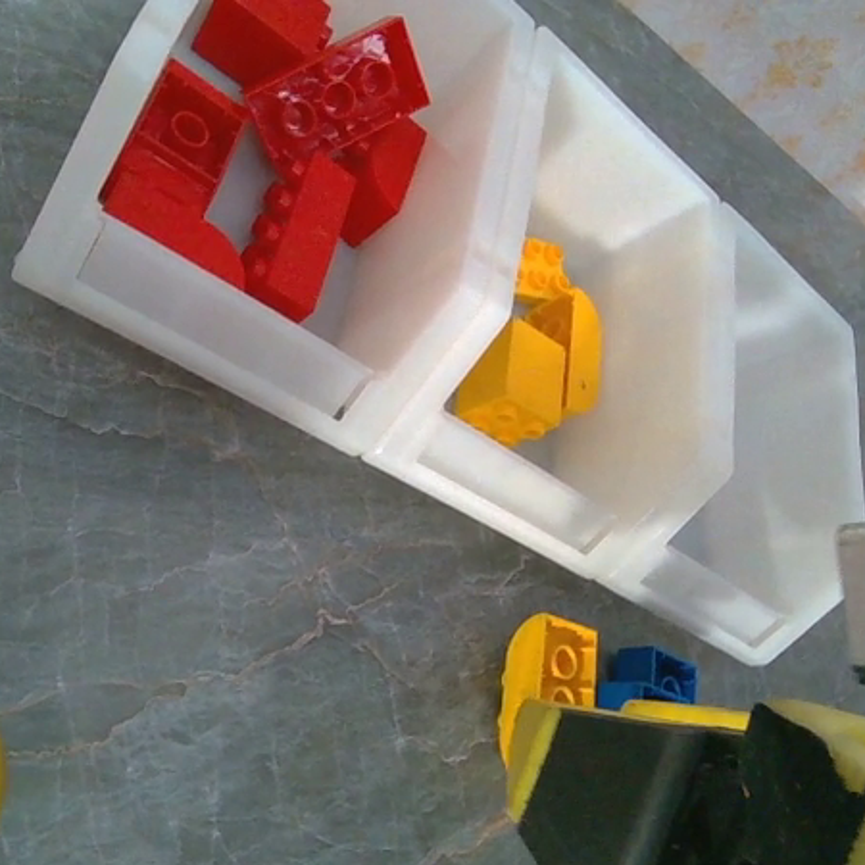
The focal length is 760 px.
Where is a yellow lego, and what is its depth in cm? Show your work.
Pixel: (552, 652)
Opposite edges: (505, 686), (595, 694)
Span in the image = √((595 - 505)² + (694 - 686)²) = 90 px
Real span ≈ 3.8 cm
Distance = focal length · real span / span in the image = 760 · 3.8 / 90 = 32.1 cm
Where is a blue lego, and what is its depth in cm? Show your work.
Pixel: (639, 664)
Opposite edges: (612, 667), (696, 678)
Span in the image = √((696 - 612)² + (678 - 667)²) = 85 px
Real span ≈ 3.8 cm
Distance = focal length · real span / span in the image = 760 · 3.8 / 85 = 34.0 cm
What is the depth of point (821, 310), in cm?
38.3
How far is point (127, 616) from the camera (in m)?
0.227
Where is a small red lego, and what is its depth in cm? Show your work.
Pixel: (360, 85)
Opposite edges: (262, 134), (415, 58)
Span in the image = √((415 - 262)² + (134 - 58)²) = 171 px
Real span ≈ 6.2 cm
Distance = focal length · real span / span in the image = 760 · 6.2 / 171 = 27.6 cm
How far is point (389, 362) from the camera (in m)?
0.245
